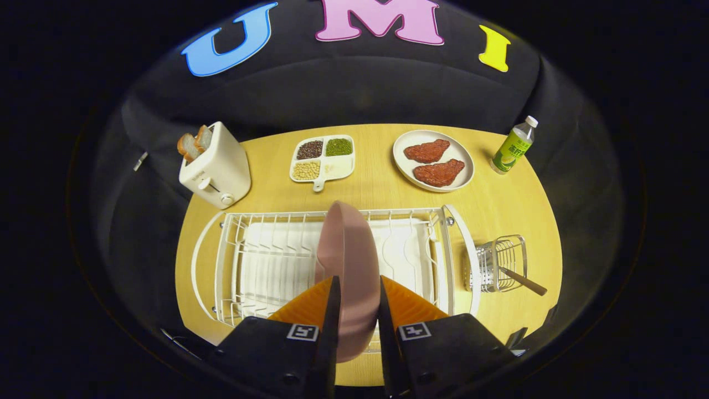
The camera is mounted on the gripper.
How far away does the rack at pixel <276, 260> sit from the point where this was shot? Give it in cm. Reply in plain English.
About 30.4 cm.

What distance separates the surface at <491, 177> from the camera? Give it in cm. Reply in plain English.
Looks like 37.8 cm.

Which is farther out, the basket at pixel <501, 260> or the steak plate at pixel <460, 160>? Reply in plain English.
The steak plate is farther.

